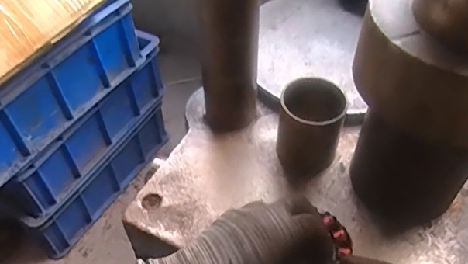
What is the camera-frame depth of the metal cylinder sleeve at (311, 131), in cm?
48.1
